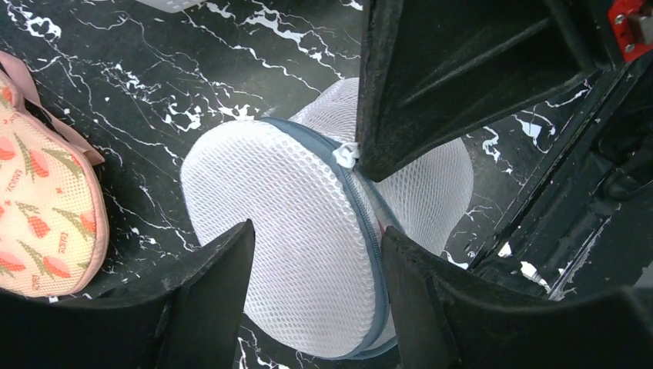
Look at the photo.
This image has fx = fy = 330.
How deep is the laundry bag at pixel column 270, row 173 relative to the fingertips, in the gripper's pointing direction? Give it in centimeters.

2.9 cm.

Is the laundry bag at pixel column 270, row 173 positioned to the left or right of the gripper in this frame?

Left.

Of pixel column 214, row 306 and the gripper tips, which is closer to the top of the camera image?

The gripper tips.

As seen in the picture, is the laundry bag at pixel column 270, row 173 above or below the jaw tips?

Above.

